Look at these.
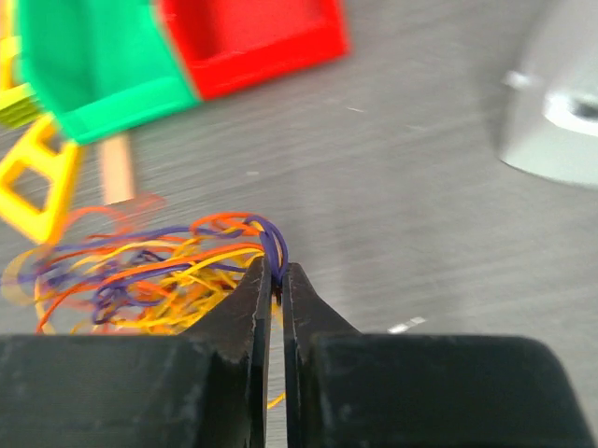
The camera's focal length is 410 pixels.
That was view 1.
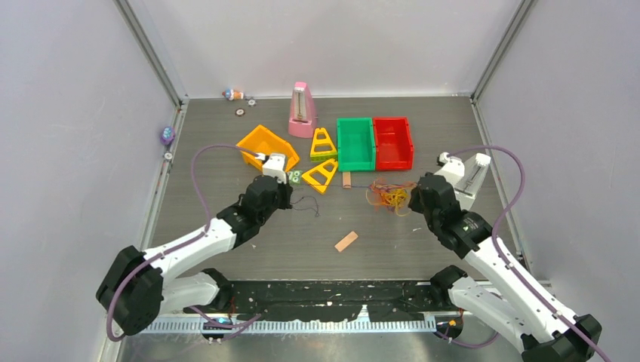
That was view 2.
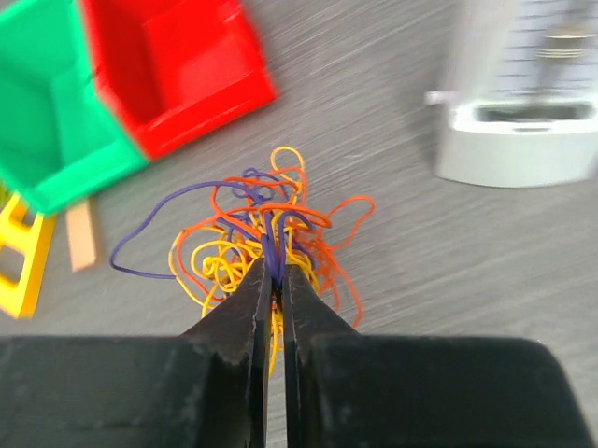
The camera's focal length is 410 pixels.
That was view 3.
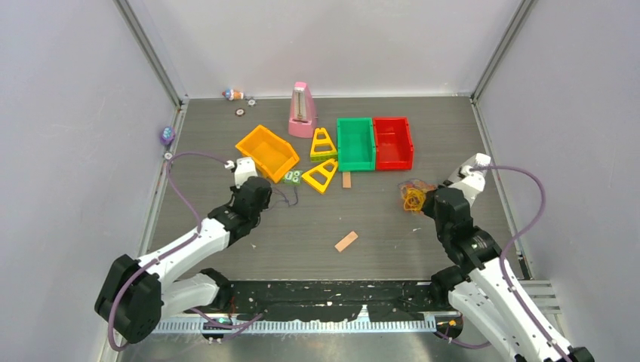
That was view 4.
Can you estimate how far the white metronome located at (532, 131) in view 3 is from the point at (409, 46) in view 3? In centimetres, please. 14.0
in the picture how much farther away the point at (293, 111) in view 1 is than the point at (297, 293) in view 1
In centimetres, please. 21.9
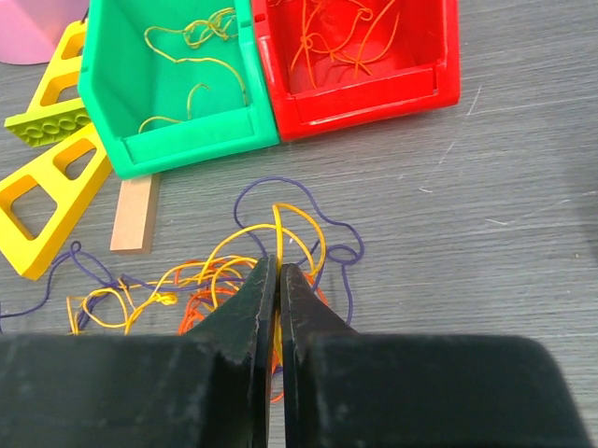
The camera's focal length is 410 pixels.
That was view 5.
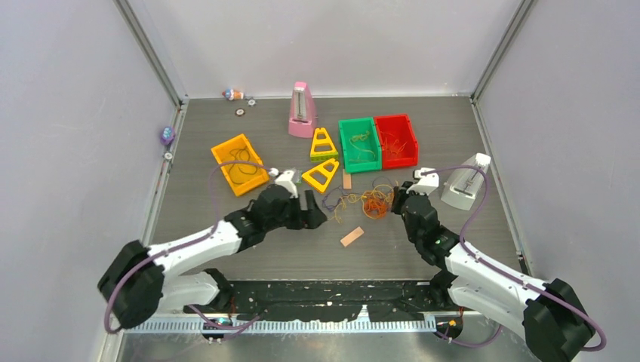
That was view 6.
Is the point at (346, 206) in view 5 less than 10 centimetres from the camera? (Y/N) N
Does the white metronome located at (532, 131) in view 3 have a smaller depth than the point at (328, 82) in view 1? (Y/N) Y
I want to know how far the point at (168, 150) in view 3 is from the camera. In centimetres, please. 33.1
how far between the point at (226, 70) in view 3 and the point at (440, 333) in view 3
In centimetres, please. 28.0
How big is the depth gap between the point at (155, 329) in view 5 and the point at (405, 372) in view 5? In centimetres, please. 23.2
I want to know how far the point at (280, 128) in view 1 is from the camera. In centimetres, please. 32.8
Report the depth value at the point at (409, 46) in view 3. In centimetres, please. 31.9
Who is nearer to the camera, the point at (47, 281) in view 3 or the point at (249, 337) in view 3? point at (249, 337) in view 3
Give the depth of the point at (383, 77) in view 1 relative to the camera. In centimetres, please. 31.6
